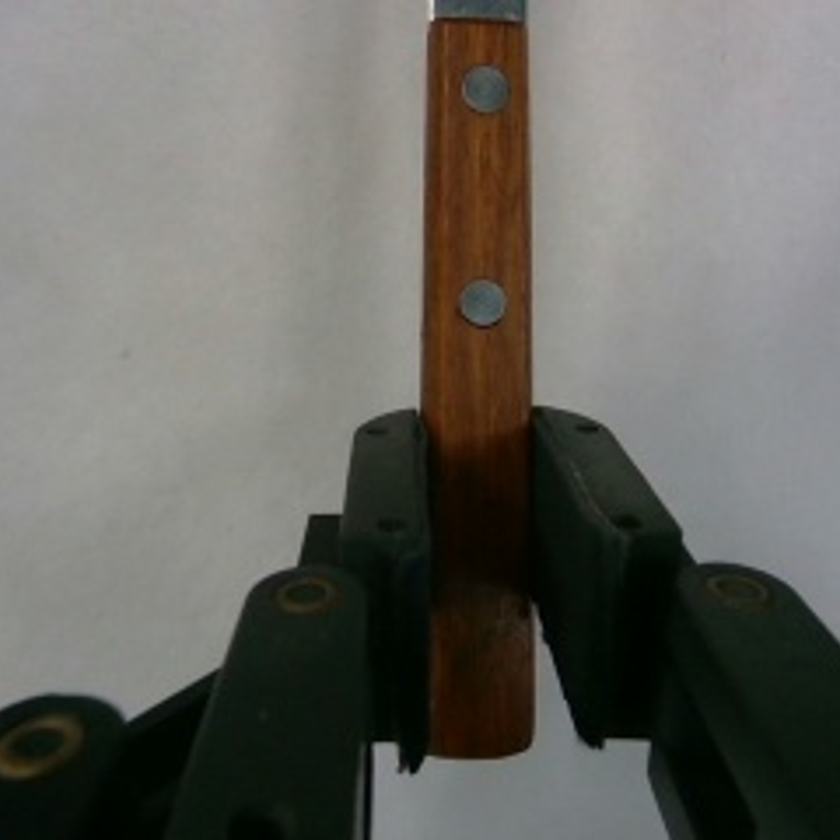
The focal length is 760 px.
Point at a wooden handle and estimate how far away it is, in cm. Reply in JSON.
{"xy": [477, 183], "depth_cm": 8.5}
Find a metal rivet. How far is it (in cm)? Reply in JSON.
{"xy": [481, 299], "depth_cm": 8.5}
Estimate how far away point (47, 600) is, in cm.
13.0
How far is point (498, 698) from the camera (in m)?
0.089
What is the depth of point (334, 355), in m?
0.133
